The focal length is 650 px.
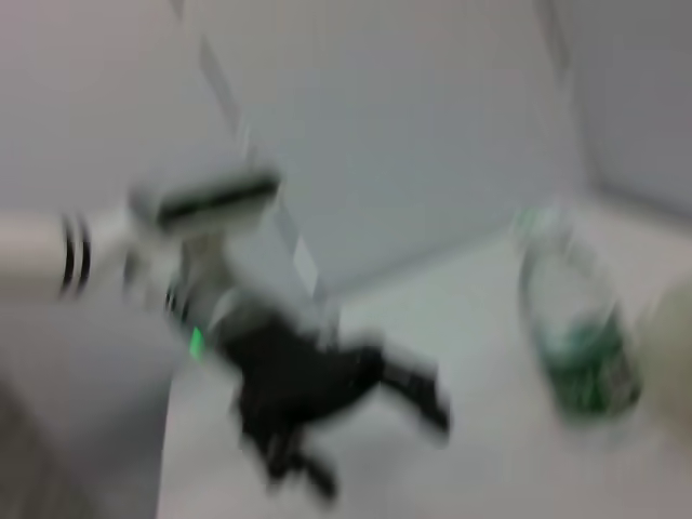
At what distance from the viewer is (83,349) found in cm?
81.7

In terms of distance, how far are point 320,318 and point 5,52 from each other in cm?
46.0

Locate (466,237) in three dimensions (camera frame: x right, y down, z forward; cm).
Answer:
(15.3, -3.2, 88.1)

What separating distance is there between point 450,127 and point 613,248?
9.65 inches

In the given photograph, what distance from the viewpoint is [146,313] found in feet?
2.684

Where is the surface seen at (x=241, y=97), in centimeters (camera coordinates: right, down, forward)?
(-13.0, -19.0, 76.4)

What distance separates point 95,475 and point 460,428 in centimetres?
57.9

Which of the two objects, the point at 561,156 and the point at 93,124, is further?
the point at 561,156

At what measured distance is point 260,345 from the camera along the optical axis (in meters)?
0.427

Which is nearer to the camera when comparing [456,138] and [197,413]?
[197,413]

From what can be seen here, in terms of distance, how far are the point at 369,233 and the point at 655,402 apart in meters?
0.446

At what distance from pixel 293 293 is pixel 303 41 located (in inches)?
12.30

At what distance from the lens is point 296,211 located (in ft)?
2.691

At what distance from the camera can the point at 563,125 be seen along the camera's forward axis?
0.852 meters

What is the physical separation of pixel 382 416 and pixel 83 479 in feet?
1.688

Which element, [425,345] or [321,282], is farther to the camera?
[321,282]

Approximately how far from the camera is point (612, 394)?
16.62 inches

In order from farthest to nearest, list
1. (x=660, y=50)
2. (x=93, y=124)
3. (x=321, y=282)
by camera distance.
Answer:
(x=321, y=282)
(x=93, y=124)
(x=660, y=50)

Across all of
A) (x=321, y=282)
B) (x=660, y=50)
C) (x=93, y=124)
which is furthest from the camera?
(x=321, y=282)

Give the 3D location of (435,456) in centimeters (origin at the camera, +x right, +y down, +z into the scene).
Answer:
(6.3, 15.0, 50.2)

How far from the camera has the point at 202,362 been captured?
0.833 m

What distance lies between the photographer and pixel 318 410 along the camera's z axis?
15.52 inches

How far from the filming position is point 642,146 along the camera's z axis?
0.729m
